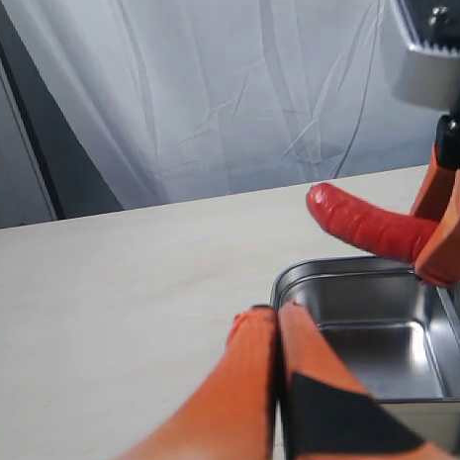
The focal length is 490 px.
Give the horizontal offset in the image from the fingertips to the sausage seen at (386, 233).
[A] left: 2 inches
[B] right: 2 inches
B
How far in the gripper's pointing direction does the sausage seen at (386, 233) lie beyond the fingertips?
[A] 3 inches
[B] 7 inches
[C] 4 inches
C
